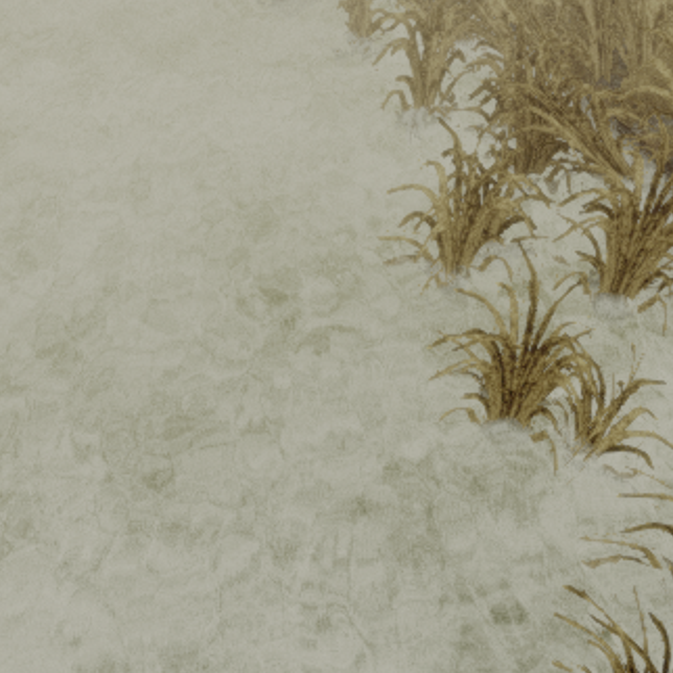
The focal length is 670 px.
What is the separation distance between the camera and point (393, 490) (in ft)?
16.1

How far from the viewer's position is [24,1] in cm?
943

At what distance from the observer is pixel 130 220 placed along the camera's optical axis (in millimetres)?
6510

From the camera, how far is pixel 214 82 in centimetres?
794

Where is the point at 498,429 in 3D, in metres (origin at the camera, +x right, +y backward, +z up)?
(1.05, -4.69, -0.56)

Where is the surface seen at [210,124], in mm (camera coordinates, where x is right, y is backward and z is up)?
(-1488, -7424, 2487)

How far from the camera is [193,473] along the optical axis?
4.99 metres

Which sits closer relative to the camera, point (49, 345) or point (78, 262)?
point (49, 345)

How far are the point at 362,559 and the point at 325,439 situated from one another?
849 mm

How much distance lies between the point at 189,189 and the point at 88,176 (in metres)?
1.17

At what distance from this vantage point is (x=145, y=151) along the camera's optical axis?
282 inches

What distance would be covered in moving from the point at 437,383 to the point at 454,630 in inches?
65.9

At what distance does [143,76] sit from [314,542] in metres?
6.21

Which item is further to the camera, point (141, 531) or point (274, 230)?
point (274, 230)

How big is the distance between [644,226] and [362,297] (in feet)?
7.53

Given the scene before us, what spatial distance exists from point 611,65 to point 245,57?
14.6 ft

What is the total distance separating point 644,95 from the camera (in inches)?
243

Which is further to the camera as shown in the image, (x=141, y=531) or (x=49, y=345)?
(x=49, y=345)

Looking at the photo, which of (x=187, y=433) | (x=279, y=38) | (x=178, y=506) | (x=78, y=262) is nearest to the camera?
(x=178, y=506)

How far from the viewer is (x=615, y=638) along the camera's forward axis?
4412mm

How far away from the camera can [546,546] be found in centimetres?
470

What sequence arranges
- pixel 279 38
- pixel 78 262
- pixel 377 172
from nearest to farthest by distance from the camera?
pixel 78 262, pixel 377 172, pixel 279 38

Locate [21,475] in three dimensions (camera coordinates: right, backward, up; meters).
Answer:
(-2.30, -4.99, -0.97)
